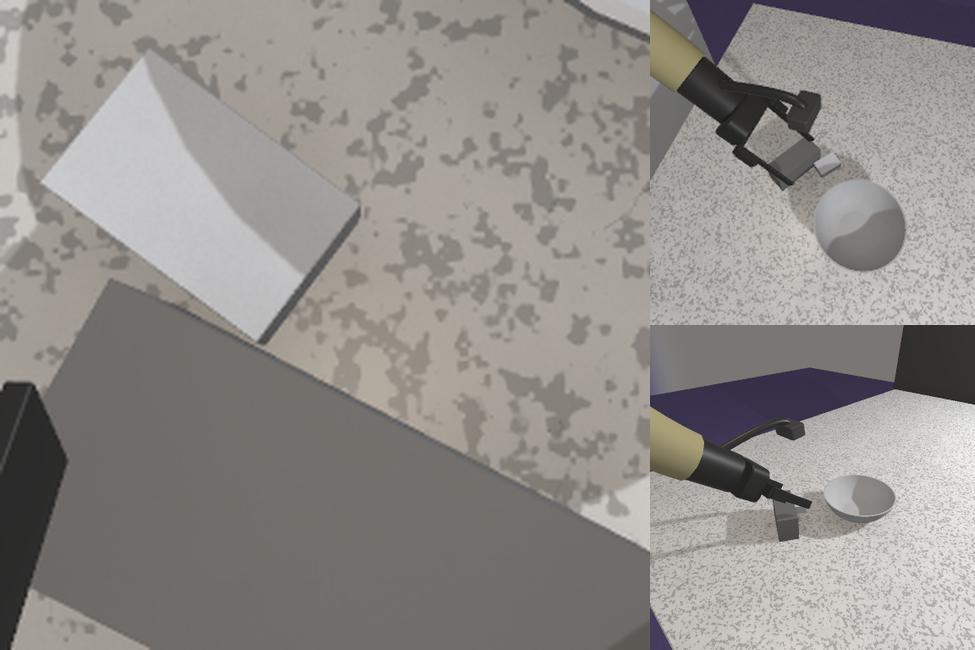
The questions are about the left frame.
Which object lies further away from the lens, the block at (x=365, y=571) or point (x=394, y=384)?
point (x=394, y=384)

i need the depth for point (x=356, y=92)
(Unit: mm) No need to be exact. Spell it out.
one hundred ninety-eight millimetres

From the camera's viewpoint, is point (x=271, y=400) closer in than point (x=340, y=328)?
yep

